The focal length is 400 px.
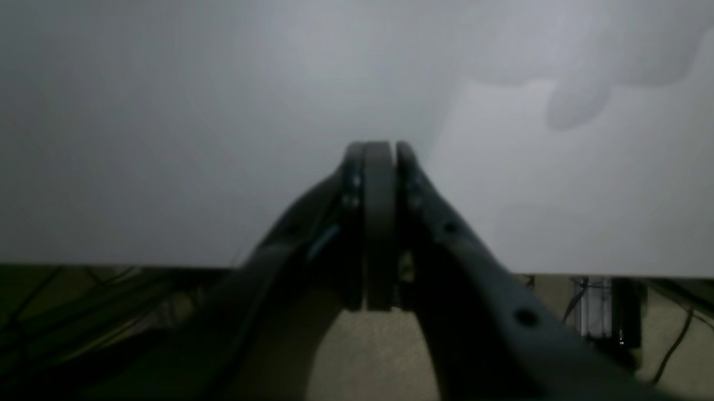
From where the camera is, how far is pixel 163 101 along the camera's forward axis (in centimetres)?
18.5

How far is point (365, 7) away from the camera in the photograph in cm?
16.3

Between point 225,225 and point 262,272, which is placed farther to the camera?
point 225,225

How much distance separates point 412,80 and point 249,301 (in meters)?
0.124

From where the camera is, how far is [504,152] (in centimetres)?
15.8

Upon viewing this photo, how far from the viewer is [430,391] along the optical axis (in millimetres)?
952

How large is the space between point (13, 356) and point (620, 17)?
1.903ft

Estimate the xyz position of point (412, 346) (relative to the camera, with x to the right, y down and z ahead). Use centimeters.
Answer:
(13.4, 34.7, 94.8)

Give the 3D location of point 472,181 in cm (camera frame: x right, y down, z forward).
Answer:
(4.8, -0.8, 16.1)

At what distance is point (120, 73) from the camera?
0.617ft

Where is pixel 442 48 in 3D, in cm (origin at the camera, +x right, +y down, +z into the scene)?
(3.5, -6.3, 15.9)

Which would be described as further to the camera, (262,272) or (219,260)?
(219,260)

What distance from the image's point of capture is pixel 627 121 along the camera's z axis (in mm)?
149

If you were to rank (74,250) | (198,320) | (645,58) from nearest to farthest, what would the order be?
(198,320)
(645,58)
(74,250)

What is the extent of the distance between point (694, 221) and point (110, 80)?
0.260m

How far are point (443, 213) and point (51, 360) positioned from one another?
53.9cm

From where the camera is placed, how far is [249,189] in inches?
7.08

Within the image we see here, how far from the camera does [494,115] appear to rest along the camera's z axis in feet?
0.517

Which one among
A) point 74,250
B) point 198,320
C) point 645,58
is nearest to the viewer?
point 198,320

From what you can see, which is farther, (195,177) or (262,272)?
(195,177)

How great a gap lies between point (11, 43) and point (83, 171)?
0.075m

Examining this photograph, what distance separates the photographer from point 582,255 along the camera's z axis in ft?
0.512

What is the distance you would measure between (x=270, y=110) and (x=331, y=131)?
29mm
